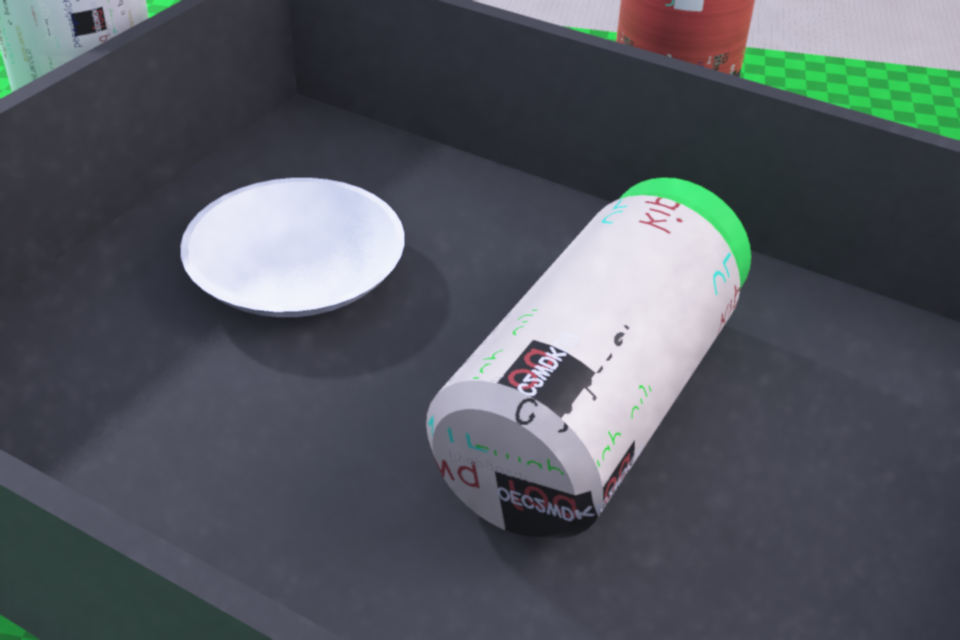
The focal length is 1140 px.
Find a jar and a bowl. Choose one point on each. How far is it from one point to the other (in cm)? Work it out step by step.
Jar: at (590, 361), depth ≈ 34.4 cm
Bowl: at (292, 246), depth ≈ 47.4 cm
Difference in the image plane ≈ 11.9 cm
Depth difference = 47.4 - 34.4 = 13.0 cm
Straight-line distance = sqrt(difference in the image plane^2 + depth difference^2) = sqrt(11.9^2 + 13.0^2) = 17.6 cm
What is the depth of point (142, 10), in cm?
51.2
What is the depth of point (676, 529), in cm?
37.2
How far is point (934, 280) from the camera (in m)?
0.450
